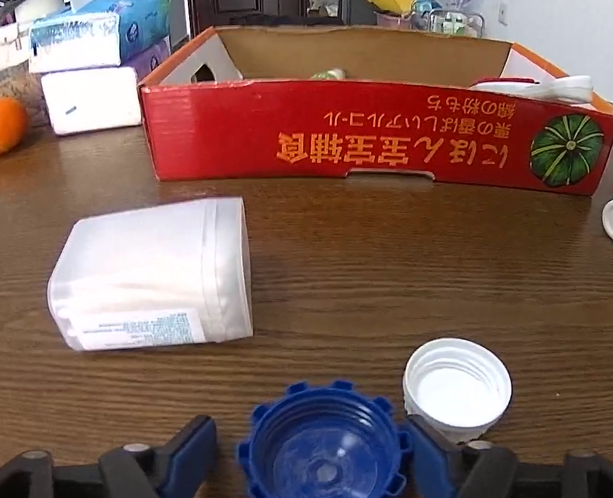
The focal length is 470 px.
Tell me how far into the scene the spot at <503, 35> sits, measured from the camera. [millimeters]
about 1595 millimeters
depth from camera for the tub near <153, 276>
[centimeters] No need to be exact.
about 18 centimeters
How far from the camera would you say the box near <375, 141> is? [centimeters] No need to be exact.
about 29 centimeters
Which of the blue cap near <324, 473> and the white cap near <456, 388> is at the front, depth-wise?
the blue cap
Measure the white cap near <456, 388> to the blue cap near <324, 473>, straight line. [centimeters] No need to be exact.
about 6 centimeters
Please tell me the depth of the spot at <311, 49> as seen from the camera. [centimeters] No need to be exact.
about 47 centimeters
